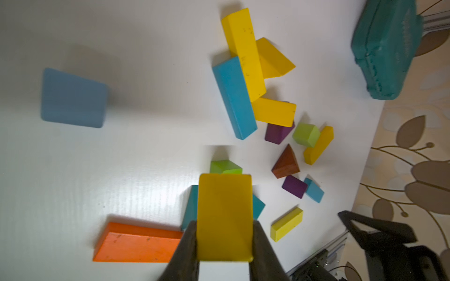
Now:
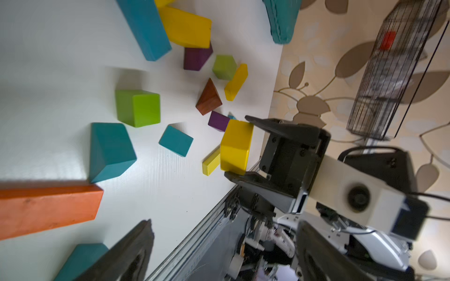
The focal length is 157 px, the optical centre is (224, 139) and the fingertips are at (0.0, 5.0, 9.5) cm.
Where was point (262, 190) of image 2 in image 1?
out of view
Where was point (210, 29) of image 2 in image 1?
[294, 112]
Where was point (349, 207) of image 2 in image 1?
out of view
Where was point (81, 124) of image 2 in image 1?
[185, 186]
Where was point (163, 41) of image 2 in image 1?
[252, 124]
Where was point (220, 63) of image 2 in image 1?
[301, 132]
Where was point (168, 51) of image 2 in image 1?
[254, 131]
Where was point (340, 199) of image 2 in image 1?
out of view
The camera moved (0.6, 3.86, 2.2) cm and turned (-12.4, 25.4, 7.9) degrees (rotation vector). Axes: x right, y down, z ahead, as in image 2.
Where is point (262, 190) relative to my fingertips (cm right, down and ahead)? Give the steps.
In image 1: out of view, so can't triangulate
Depth by eye ≈ 16.8 cm
Right of the camera ≈ 4.1 cm
Down from the camera ≈ 5.1 cm
From the fingertips = (right, down, depth) − fingertips = (4.1, 5.1, 16.8) − (0.0, 5.0, 9.5) = (4.1, 0.1, 7.3) cm
Between the fingers? no
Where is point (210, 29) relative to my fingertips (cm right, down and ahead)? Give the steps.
In image 1: (294, 112)
Lens distortion: small, but non-square pixels can throw off triangulation
Depth by eye ≈ 19.0 cm
Right of the camera ≈ -1.7 cm
Down from the camera ≈ -12.5 cm
From the fingertips = (right, down, depth) − fingertips = (-1.7, -12.5, 19.0) − (0.0, 5.0, 9.5) = (-1.7, -17.5, 9.5) cm
Between the fingers? no
